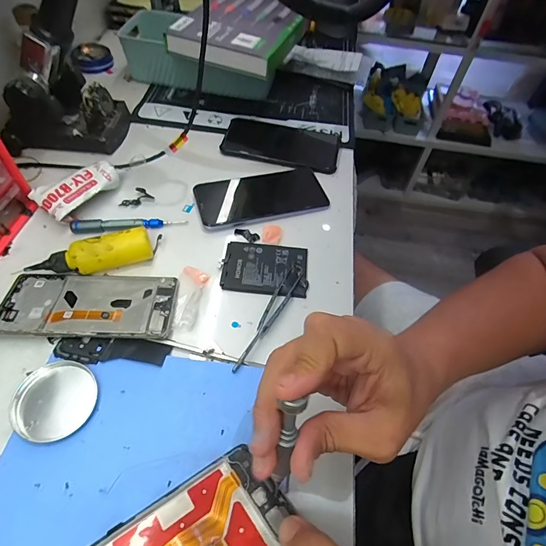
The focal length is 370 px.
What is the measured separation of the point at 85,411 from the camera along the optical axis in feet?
1.004

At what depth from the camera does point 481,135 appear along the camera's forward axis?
1.432m

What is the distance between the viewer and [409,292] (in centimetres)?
62.8

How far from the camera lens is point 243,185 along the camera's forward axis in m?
0.486

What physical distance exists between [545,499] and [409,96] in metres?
1.503

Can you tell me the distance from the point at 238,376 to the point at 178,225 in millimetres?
204

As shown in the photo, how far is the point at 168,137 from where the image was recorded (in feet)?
1.800

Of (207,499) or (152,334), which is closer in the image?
(207,499)

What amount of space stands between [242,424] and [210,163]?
0.356m

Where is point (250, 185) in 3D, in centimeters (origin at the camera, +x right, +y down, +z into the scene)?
(-3.0, -11.6, 48.9)

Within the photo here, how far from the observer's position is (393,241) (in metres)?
1.511

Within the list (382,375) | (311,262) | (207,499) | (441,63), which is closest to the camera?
(382,375)

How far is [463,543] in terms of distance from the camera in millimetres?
304

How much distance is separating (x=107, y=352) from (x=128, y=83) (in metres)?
0.506

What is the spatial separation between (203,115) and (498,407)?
553mm

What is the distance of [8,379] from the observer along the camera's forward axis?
1.071ft

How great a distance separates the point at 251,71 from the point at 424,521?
0.571 meters

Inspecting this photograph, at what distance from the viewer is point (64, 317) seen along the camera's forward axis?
0.355 meters

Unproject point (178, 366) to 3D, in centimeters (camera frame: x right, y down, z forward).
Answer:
(-8.6, 8.4, 33.4)

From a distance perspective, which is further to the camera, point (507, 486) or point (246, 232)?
point (246, 232)

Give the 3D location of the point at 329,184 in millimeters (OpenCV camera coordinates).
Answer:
(77, -121, 505)

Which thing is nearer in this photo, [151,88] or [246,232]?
[246,232]

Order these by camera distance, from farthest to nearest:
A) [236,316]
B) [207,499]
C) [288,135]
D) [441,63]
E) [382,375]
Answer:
[441,63] > [288,135] > [236,316] > [207,499] > [382,375]
